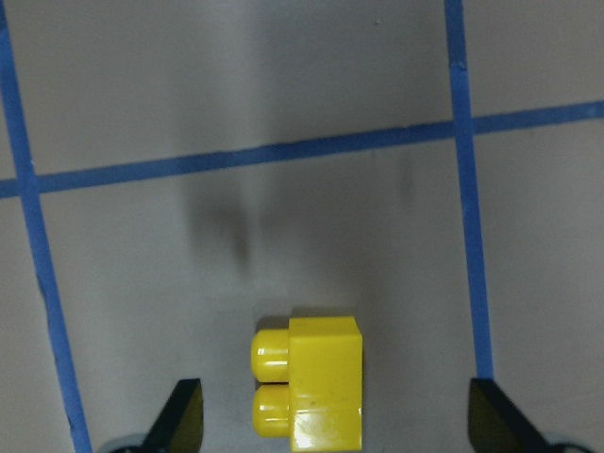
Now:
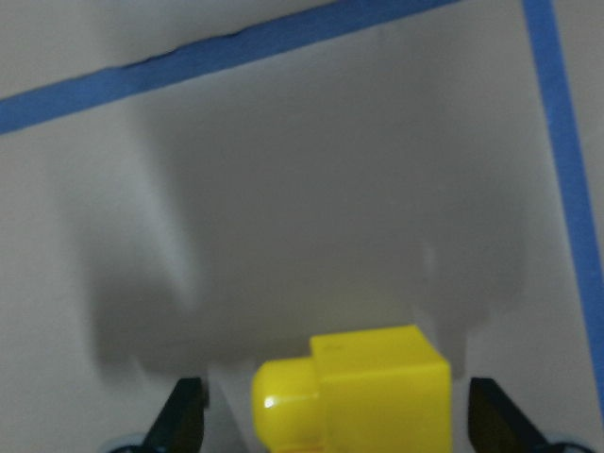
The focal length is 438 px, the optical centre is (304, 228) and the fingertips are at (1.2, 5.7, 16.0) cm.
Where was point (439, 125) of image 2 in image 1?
[399, 209]
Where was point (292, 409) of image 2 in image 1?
[273, 356]
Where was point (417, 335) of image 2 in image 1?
[352, 321]
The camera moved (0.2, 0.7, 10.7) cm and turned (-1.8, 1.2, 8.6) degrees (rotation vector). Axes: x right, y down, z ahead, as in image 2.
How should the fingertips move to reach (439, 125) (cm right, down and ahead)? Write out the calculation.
In image 1: (399, 209)
Lens distortion: small
With the camera's turn undone = (399, 209) rotated by (1.8, -1.2, -8.6) degrees = (385, 182)
Shift in y = 182 - 125 = 57 px
Pixels from centre = 182 - 228 = -46 px
Depth = (focal length · move down - pixels from centre · move ahead) / shift = (438 · 0.7 - (-46) · 10.7) / 57 = (306.6 - (-492.2)) / 57 = 798.8 / 57 = 14.0 cm
Right of the camera = (x - centre x) · depth / focal length = (439 - 304) · 14.0 / 438 = 4.3 cm
Down from the camera = (y - centre y) · depth / focal length = (125 - 228) · 14.0 / 438 = -3.3 cm
Offset = (right, down, depth) - fingertips = (4.3, -3.3, 14.0) - (1.2, 5.7, 16.0) = (3.1, -9.0, -2.0) cm
Between the fingers? no
